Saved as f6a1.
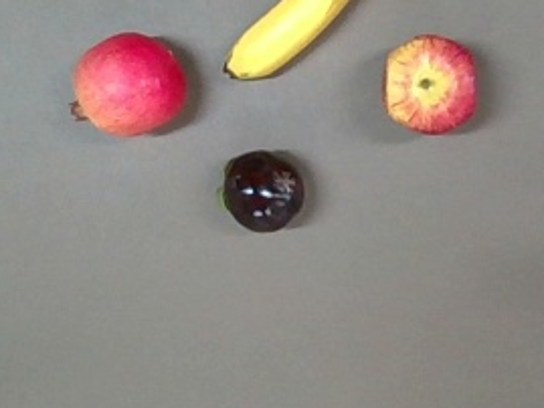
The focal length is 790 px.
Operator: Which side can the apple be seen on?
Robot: right
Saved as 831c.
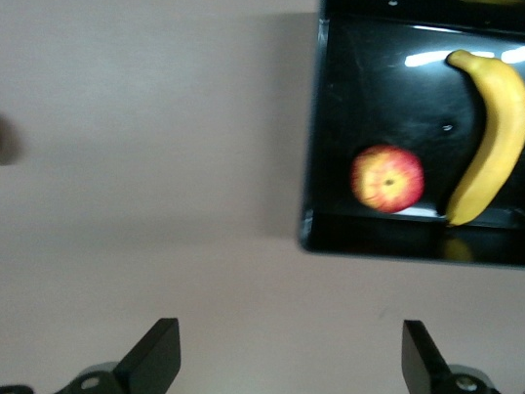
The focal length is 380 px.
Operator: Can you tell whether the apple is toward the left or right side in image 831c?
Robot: right
